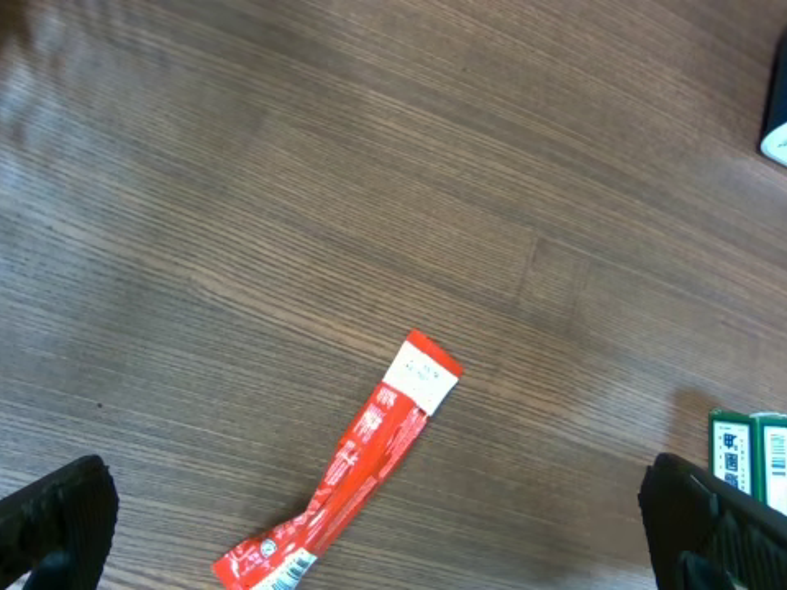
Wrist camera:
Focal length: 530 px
Q: how far ahead of the gripper tips is the red packet @ (266, 564) along its axis
A) 0.090 m
B) 0.197 m
A: A
Q: how far ahead of the gripper tips is the green packet @ (750, 440) along its axis
A) 0.106 m
B) 0.161 m
C) 0.244 m
A: B
Q: Estimate how far the green packet @ (750, 440) sits to the left or right of the gripper tips.
A) 0.207 m to the left
B) 0.207 m to the right
A: B
Q: Does the red packet @ (266, 564) appear on the right-hand side relative to the gripper?
A) Yes
B) No
A: B
